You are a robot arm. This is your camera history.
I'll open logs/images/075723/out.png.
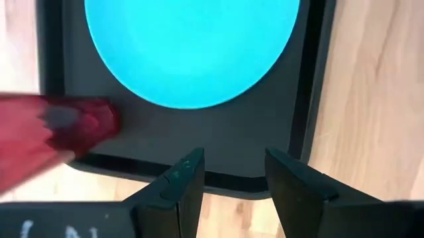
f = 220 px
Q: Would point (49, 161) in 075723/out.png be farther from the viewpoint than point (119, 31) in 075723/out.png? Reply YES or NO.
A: NO
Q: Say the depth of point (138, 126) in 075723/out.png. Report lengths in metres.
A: 0.286 metres
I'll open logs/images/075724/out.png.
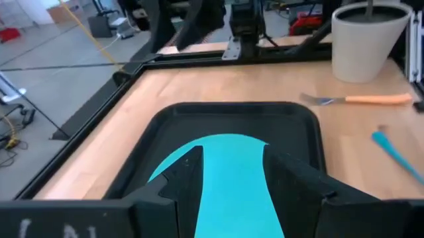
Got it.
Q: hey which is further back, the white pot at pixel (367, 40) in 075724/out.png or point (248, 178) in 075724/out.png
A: The white pot at pixel (367, 40) in 075724/out.png
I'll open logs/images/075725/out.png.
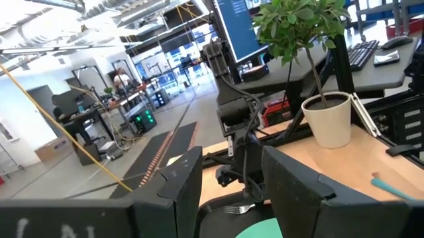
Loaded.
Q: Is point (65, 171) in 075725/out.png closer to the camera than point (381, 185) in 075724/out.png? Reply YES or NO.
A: NO
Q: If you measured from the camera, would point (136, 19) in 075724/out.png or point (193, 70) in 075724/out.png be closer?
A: Point (136, 19) in 075724/out.png
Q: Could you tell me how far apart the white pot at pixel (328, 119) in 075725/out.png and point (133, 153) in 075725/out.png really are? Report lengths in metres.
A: 3.517 metres
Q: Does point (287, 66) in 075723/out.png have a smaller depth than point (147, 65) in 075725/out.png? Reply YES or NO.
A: YES
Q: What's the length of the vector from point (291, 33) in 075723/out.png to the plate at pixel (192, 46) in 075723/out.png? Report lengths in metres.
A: 0.114 metres
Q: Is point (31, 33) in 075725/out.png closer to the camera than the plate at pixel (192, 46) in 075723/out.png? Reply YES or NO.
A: NO
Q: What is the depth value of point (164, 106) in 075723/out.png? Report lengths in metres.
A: 0.277 metres
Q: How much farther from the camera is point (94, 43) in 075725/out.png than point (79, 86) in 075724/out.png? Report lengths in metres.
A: 2.527 metres
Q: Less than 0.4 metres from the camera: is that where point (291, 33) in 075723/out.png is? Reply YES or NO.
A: YES
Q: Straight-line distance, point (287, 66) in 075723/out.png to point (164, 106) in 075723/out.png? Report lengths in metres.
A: 0.159 metres
